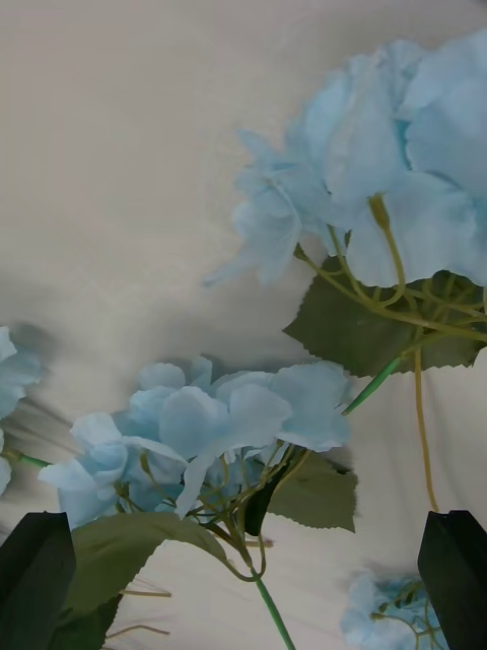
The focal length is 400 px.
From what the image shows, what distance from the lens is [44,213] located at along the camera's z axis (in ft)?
0.651

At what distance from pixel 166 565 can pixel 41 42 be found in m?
0.394

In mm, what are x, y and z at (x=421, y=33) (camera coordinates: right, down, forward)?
(63, -101, 136)

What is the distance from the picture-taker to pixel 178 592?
0.392 metres

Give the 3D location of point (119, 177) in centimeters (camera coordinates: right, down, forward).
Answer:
(-5.4, -6.8, 18.2)

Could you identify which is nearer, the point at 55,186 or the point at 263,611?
the point at 55,186

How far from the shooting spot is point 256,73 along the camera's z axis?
0.151 m

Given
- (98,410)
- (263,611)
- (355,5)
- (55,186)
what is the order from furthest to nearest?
(263,611) > (98,410) > (55,186) > (355,5)

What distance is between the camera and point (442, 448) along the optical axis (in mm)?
232

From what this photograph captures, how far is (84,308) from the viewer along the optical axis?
0.225 metres

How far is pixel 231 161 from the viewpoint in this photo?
17.0 cm

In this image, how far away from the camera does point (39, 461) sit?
0.308m

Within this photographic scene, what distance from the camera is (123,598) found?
422mm

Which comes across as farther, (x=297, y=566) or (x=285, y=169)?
(x=297, y=566)

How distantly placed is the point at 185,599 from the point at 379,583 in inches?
7.79

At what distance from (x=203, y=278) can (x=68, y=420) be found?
15.8cm

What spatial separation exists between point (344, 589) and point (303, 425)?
0.222 meters

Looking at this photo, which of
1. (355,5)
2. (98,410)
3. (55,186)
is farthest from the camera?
(98,410)

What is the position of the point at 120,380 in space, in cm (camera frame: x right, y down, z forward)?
(-7.4, 3.4, 25.0)

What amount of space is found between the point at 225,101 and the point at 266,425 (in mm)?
145

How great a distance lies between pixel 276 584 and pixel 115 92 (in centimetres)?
38.4

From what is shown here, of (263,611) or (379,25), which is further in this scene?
(263,611)

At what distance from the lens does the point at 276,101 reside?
15.5cm
